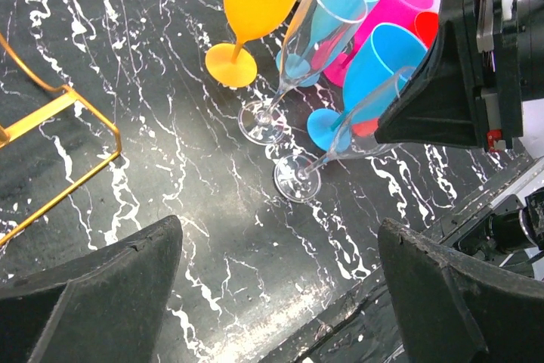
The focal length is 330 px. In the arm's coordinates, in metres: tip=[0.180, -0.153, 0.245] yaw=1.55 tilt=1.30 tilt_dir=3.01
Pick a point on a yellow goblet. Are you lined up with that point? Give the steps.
Yellow goblet: at (255, 17)
Where the gripper would land, going straight down: (199, 279)
Gap right in the picture ≈ 0.013 m
Gap up in the picture ≈ 0.258 m
Picture right, in the arm's axes = (cos(yaw), sin(yaw)) = (cos(1.55), sin(1.55)) = (0.021, 1.000)
Picture up, in the arm's axes = (-sin(yaw), cos(yaw)) = (-1.000, 0.021)
Move = gap right × picture right + gap up × picture up = 0.013 × (0.021, 1.000) + 0.258 × (-1.000, 0.021) = (-0.258, 0.018) m
Target = tip + move = (0.180, -0.153) + (-0.258, 0.018) = (-0.078, -0.135) m
Length of the move = √((-0.258)² + 0.018²) = 0.259 m
Lined up (within 0.02 m)? 0.259 ≥ 0.02, so no
